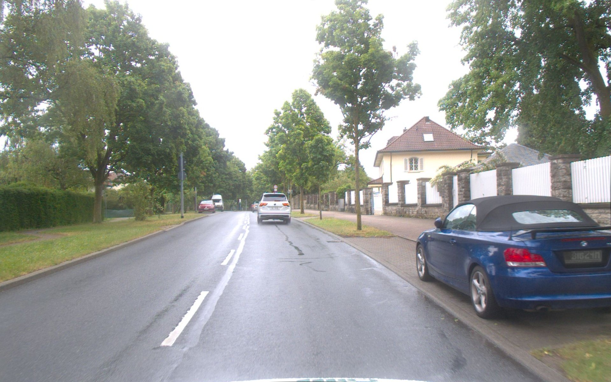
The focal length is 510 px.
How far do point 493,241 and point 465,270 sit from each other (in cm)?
108

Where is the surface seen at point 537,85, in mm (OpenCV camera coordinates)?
(11471, -4926, 25949)

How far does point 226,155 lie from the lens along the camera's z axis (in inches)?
3149

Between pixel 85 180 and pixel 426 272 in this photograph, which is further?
pixel 85 180

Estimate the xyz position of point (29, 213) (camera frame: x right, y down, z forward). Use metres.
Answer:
(-15.72, 1.34, 28.70)

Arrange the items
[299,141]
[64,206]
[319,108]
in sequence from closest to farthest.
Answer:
1. [64,206]
2. [299,141]
3. [319,108]

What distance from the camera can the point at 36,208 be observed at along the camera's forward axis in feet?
96.3

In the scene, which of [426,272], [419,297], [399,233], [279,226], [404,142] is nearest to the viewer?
[419,297]

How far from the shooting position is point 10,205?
1038 inches

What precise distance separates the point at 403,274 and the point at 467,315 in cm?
326

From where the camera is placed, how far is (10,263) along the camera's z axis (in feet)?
32.9

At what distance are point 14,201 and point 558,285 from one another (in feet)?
93.9

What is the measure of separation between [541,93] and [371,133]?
8.55 metres

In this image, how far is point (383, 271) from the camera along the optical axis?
10106 millimetres

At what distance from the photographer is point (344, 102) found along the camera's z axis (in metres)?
19.4

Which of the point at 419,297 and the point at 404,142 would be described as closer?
the point at 419,297

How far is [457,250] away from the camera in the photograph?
718 cm

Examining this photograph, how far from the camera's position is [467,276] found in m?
6.80

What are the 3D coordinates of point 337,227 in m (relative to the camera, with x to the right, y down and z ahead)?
(1.18, 1.64, 22.38)

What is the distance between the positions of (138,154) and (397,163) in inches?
1515

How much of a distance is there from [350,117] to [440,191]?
6.47m

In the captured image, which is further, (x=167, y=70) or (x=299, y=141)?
(x=299, y=141)

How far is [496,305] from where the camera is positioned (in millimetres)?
5947
